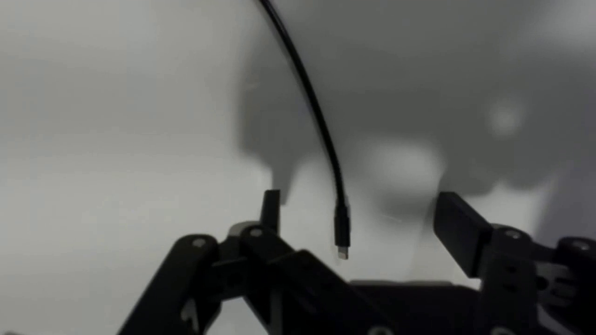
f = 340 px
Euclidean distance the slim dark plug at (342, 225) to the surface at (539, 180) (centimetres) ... 9.6
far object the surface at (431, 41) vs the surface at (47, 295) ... surface at (47, 295)
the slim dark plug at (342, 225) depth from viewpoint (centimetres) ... 16.9
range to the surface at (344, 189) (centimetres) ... 17.4
